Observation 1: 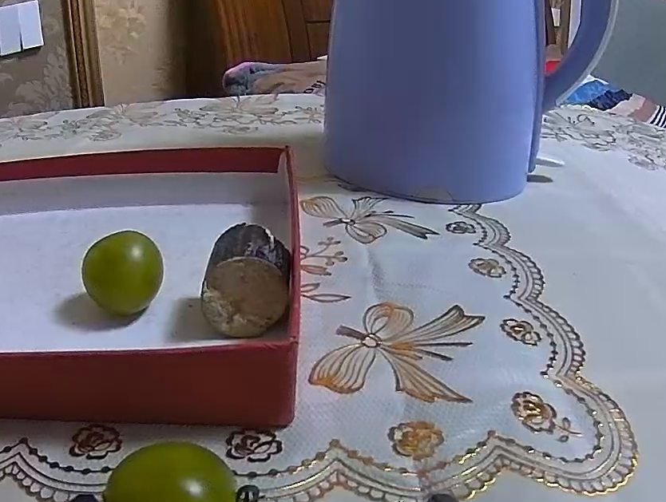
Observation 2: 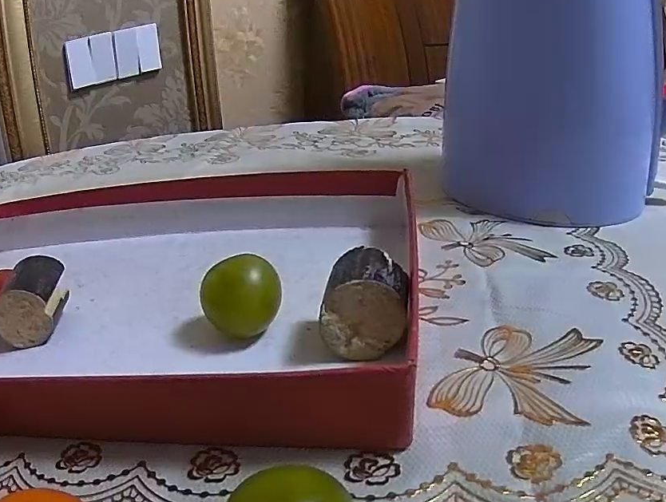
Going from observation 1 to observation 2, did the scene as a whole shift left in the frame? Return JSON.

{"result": "no"}

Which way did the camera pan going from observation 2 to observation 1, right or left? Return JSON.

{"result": "right"}

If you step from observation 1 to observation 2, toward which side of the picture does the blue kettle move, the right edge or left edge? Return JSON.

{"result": "right edge"}

